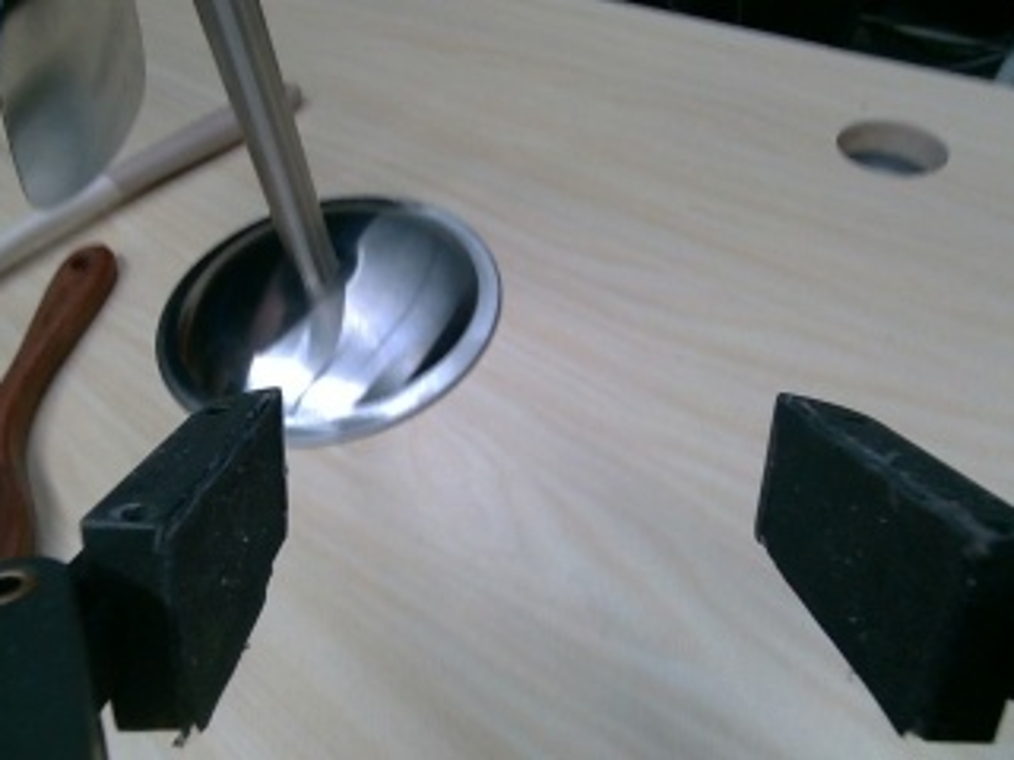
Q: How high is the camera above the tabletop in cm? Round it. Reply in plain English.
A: The camera is at 21 centimeters.
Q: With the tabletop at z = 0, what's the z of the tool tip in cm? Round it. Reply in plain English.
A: I'd estimate 11 centimeters.
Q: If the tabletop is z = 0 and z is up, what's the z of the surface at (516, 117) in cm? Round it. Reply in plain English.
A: Its height is 0 centimeters.
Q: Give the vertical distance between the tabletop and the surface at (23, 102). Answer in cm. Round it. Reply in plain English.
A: It's 12 centimeters up.
